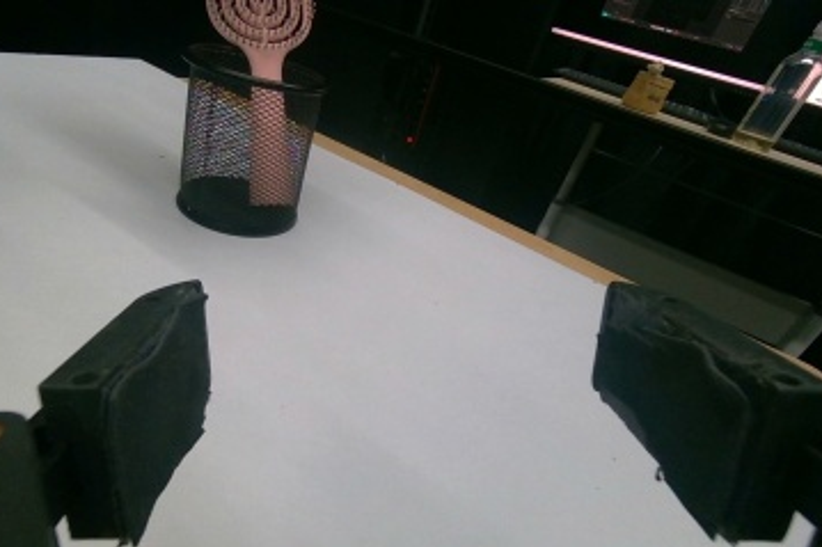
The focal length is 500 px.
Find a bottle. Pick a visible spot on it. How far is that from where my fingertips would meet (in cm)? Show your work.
Where the fingertips would meet: at (397, 303), depth ≈ 11.2 cm
Bottle: at (795, 76), depth ≈ 100.9 cm
Forward = object depth - fingertip depth = 100.9 - 11.2 = 89.7 cm
Right of the fingertips ≈ 88.2 cm
Down from the fingertips ≈ -41.0 cm
Total distance = √(forward² + right² + down²) = √(89.7² + 88.2² + (-41.0)²) = 132.3 cm
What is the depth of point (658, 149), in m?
1.486
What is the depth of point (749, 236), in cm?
143.3
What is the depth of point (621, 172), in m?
1.551
